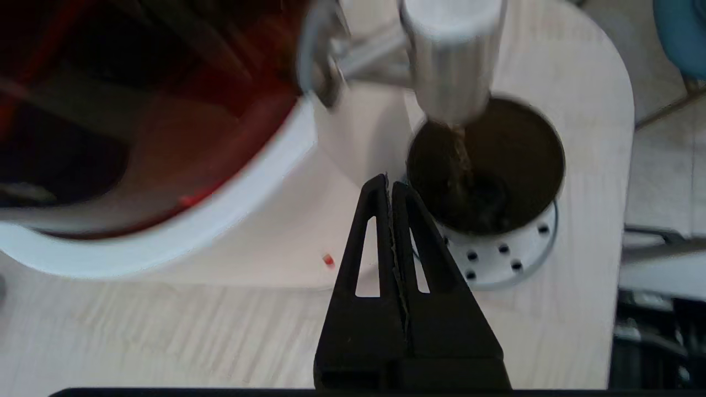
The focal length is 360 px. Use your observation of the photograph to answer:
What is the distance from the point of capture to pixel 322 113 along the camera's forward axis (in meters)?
0.13

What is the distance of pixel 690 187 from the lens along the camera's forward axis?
85.5 cm

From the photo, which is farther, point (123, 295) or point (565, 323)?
point (123, 295)

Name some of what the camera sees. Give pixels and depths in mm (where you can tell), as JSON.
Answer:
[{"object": "cup", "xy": [513, 159]}, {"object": "tap", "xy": [452, 60], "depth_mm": 97}]

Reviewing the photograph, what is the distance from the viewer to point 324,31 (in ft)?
0.37

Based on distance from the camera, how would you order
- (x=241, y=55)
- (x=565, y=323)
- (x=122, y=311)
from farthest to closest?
(x=122, y=311)
(x=565, y=323)
(x=241, y=55)

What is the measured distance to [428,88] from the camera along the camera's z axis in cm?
11.2

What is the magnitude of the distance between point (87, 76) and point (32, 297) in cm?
51.8

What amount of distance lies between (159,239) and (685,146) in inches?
46.03

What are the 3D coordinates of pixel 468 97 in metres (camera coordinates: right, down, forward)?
(0.036, -0.033, 0.112)

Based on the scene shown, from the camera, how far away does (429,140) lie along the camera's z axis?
19.2 cm

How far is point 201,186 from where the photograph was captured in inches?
4.60

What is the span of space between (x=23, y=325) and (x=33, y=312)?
0.72 inches

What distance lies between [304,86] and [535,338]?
28.5 centimetres

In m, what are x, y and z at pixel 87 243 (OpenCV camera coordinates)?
(-0.091, 0.013, 0.123)

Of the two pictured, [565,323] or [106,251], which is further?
[565,323]

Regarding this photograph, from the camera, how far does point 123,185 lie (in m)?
0.11

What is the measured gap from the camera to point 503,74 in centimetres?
35.4
